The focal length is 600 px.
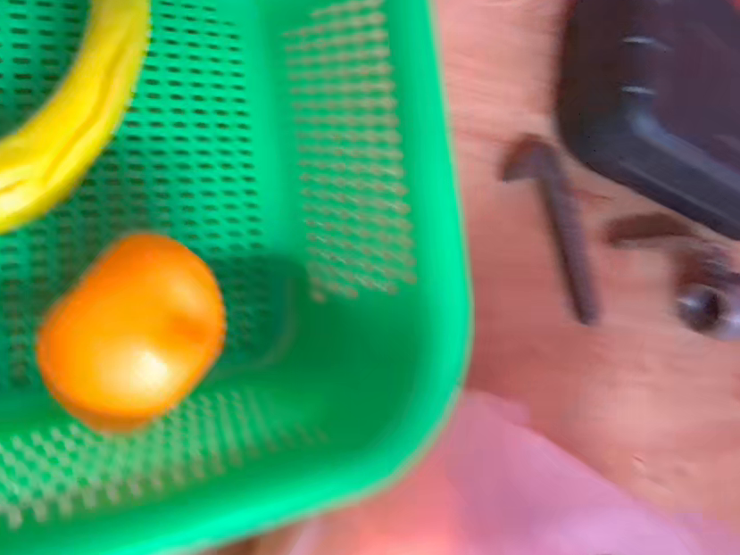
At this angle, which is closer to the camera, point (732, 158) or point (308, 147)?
point (308, 147)

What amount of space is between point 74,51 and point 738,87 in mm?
435

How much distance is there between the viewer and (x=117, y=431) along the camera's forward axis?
0.705ft

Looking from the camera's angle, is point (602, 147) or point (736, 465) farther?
point (736, 465)

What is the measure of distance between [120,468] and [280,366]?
0.353ft

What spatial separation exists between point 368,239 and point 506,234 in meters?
0.166

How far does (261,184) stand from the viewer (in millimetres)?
310

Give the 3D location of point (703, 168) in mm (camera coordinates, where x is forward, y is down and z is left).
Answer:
(432, -69, -216)

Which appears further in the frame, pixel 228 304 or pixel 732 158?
pixel 732 158

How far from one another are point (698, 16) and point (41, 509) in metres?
0.471

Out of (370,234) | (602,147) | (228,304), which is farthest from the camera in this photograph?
(602,147)

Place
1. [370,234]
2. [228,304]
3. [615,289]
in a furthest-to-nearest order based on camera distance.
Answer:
[615,289] > [228,304] > [370,234]

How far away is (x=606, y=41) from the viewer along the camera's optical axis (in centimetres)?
41.7

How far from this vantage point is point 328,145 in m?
0.287

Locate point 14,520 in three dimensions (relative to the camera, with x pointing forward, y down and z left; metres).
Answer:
(0.173, 0.070, 0.109)

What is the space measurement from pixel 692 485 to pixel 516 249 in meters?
0.233

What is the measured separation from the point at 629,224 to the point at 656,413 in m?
0.133

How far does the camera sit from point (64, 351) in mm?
200

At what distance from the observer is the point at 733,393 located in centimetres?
54.3

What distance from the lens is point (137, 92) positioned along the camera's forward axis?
27.1 centimetres

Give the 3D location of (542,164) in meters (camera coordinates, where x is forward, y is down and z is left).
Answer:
(0.424, -0.073, -0.112)

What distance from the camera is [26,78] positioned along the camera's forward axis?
0.809 feet

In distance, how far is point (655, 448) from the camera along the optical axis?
48.1 cm
